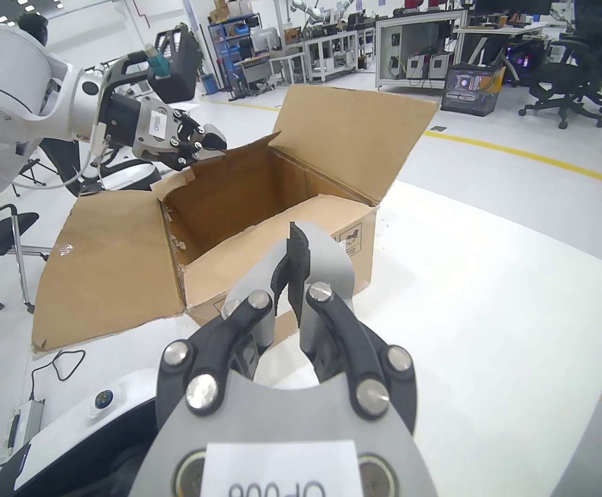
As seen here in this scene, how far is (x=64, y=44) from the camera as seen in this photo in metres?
4.50

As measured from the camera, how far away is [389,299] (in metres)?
0.35

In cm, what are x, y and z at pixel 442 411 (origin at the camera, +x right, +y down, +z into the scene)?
(17.1, 18.9, 23.8)

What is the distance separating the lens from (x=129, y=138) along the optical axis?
26.2 cm

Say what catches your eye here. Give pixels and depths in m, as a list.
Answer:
- desk (471, 292): 0.325 m

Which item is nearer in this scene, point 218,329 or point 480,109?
point 218,329

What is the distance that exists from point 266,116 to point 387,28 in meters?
1.99

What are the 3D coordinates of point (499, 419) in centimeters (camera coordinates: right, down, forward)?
(22.6, 19.1, 21.9)

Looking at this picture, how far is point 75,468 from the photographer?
19.05 inches

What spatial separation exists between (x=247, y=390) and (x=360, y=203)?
0.822ft

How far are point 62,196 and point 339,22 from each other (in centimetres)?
532.2

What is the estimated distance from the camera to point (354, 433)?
53 millimetres

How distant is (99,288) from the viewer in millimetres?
212

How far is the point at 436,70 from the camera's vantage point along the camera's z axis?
102.16 inches

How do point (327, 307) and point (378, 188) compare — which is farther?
point (378, 188)

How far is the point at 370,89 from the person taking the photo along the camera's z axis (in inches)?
137.76

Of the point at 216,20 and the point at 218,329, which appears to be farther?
the point at 216,20

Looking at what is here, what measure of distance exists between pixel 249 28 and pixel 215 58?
3.160 ft
